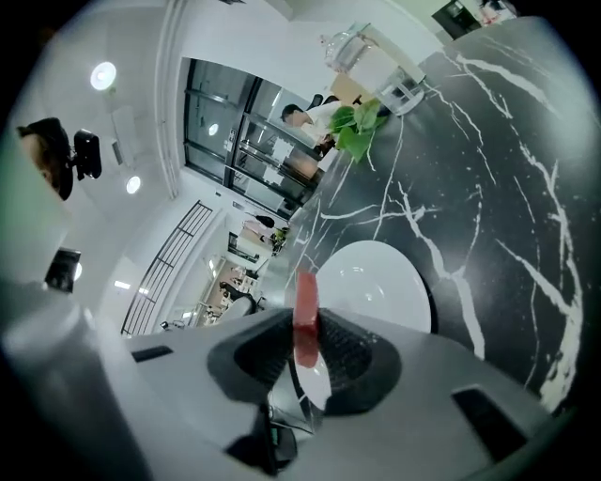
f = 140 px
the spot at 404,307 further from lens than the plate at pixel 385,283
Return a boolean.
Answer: False
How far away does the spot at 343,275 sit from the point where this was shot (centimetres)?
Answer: 14.8 centimetres.
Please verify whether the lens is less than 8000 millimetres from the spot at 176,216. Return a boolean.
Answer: True
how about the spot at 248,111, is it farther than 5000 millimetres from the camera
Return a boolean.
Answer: False
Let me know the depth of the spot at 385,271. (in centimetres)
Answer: 10.2 centimetres.
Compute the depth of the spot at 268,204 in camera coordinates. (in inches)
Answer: 178.5 inches.
